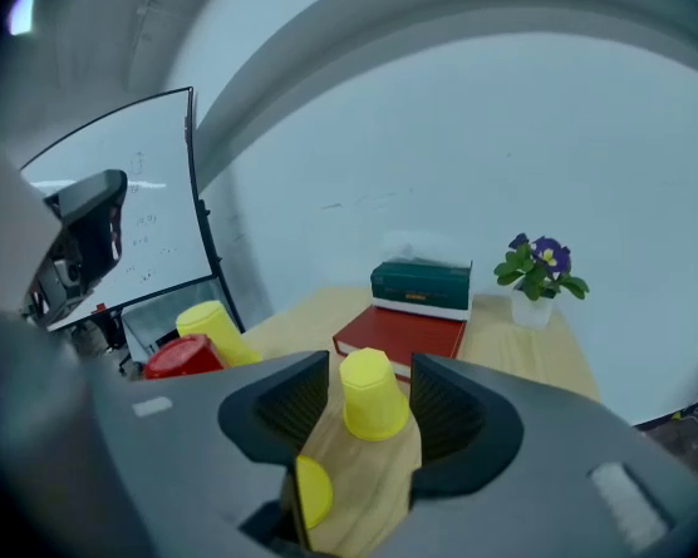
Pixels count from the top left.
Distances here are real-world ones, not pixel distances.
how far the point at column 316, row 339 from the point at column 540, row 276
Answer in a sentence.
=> Measured in 3D, the distance from the point at column 316, row 339 to the point at column 540, row 276 is 0.368 m.
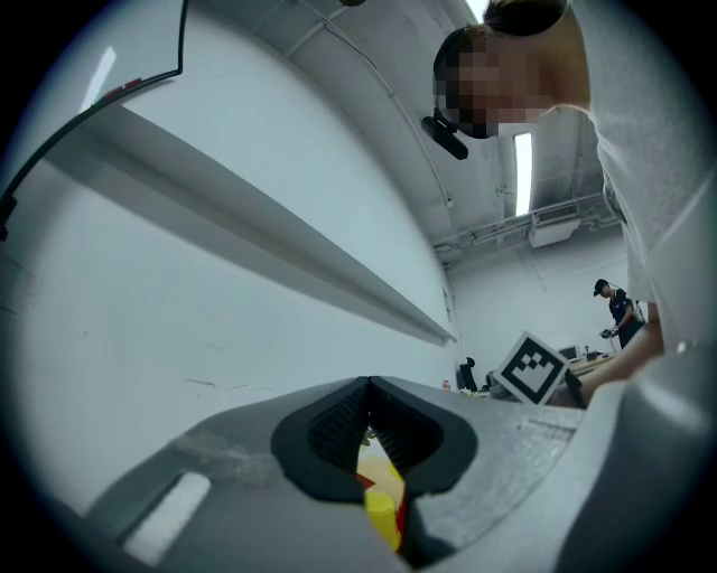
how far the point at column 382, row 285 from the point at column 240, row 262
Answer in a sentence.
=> Measured in 3D, the distance from the point at column 382, row 285 to the point at column 240, row 262 is 0.653 m.
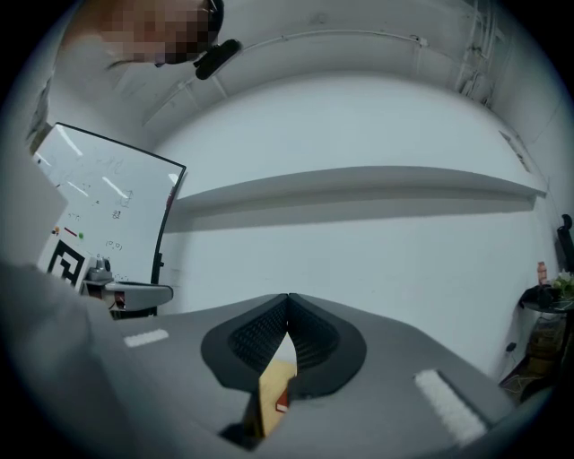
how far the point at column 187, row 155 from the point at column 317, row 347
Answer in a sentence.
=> Measured in 3D, the distance from the point at column 187, row 155 to the point at column 317, row 347 is 1.307 m.
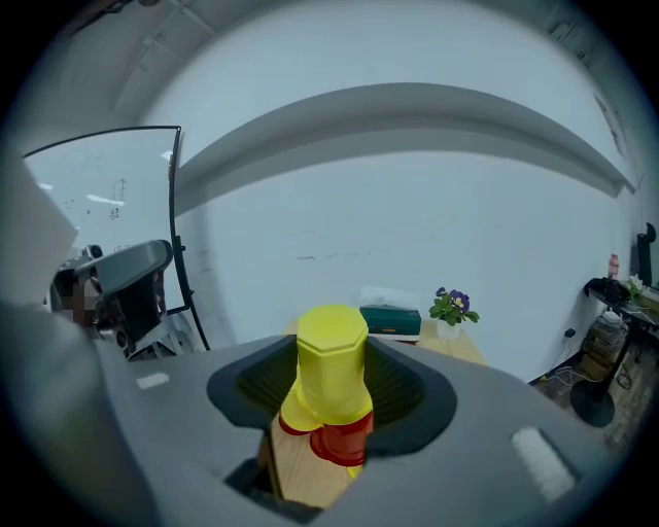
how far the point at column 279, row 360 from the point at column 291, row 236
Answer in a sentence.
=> Measured in 3D, the distance from the point at column 279, row 360 to the point at column 291, row 236 is 0.530 m.
